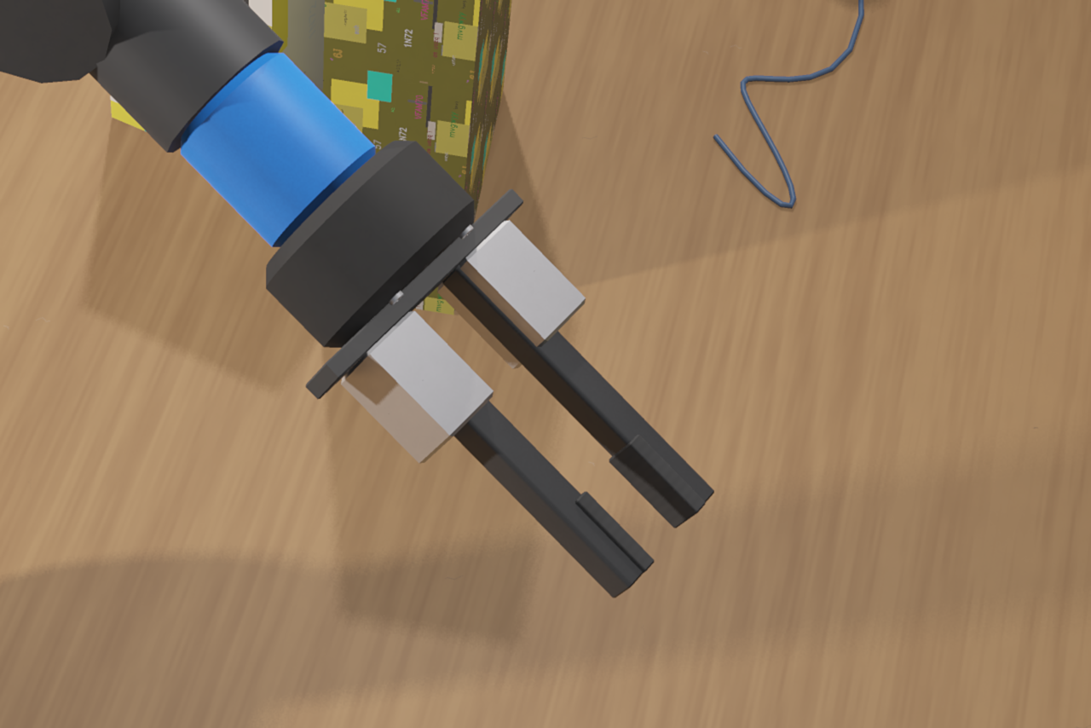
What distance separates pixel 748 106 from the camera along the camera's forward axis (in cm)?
136.1

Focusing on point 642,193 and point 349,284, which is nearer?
point 349,284

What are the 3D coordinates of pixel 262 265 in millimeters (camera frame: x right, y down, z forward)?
(-134, -47, 1270)

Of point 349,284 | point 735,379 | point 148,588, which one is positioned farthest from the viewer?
point 735,379

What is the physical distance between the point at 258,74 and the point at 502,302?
0.10m

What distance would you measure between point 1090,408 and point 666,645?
249mm

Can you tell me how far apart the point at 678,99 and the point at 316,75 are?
0.19m

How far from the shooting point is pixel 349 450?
1.21 meters

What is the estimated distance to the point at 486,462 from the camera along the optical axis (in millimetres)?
790

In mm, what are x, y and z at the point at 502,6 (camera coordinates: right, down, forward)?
(-20, -167, 1247)

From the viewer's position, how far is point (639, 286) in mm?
1281

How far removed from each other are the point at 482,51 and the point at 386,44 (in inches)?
2.00

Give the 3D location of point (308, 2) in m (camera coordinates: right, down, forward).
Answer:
(-0.111, -0.169, 1.250)

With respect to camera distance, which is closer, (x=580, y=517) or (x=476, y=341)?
(x=580, y=517)

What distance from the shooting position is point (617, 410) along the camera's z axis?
80.6 cm

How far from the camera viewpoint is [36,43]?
2.574 feet

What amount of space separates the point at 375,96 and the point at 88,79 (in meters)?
0.24

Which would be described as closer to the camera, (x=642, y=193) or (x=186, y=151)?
(x=186, y=151)

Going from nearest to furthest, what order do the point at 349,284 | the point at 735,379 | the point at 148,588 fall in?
the point at 349,284 < the point at 148,588 < the point at 735,379

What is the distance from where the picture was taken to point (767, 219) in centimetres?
131.6

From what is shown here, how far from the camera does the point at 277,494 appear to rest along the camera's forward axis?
1186 millimetres

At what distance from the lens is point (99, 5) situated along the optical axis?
0.76m

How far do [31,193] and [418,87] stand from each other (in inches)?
9.50
